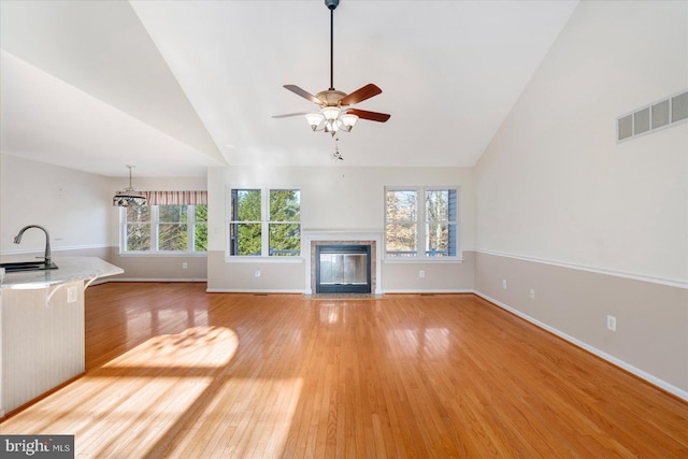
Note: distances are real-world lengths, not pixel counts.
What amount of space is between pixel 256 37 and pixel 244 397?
3.83 metres

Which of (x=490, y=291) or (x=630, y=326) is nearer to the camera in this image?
(x=630, y=326)

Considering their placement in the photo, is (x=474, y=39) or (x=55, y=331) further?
(x=474, y=39)

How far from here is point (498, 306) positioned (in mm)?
4641

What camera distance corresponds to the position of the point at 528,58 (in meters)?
3.53

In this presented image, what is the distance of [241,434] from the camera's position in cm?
178

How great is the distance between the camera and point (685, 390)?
2.13 m

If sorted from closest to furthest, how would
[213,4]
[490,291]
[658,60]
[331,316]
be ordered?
1. [658,60]
2. [213,4]
3. [331,316]
4. [490,291]

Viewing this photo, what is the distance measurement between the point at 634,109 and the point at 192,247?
7.72 metres

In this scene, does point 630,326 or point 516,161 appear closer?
point 630,326

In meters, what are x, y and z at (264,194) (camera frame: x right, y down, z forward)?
(-1.62, -0.73, 5.70)

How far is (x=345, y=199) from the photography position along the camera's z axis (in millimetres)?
5586

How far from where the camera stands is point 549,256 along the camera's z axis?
3.57 metres

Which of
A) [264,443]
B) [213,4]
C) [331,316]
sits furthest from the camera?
[331,316]

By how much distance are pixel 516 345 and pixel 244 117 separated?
4853 millimetres

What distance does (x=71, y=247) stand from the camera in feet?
19.4

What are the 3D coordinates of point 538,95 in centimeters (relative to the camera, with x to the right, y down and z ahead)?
(256, -177, 367)

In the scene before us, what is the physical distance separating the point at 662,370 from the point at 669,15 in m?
2.86

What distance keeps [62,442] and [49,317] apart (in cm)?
103

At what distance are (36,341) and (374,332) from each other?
3130 millimetres

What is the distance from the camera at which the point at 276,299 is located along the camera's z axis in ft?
17.0

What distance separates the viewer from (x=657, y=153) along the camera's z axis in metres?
2.33

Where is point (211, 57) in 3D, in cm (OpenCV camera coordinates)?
(-170, -220, 357)
